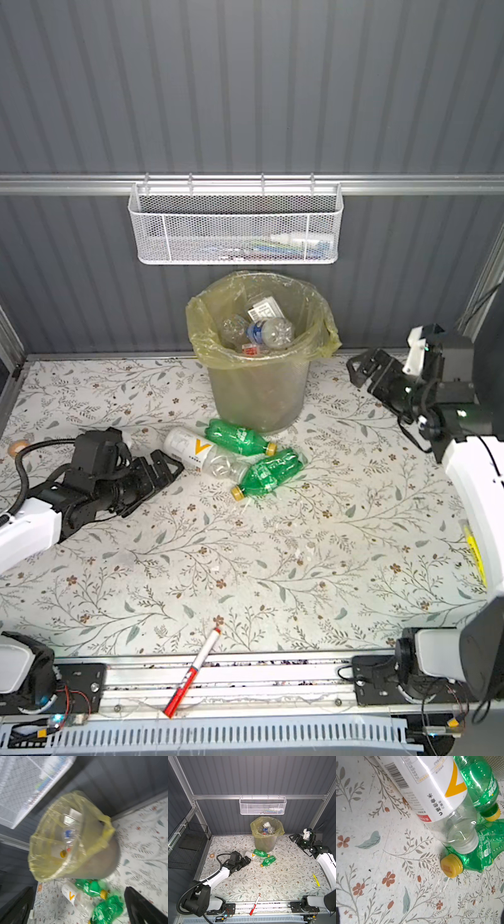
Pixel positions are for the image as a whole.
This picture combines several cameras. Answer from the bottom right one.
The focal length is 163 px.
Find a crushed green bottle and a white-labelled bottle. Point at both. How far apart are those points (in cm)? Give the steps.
Crushed green bottle: at (494, 838), depth ≈ 27.6 cm
White-labelled bottle: at (420, 770), depth ≈ 14.5 cm
Offset across the image ≈ 14.3 cm
Depth offset = 27.6 − 14.5 = 13.1 cm
Straight-line distance = √(offset across the image² + depth offset²) = √(14.3² + 13.1²) = 19.4 cm
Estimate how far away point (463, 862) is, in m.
0.24
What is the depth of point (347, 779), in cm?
16.2
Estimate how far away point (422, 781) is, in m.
0.15
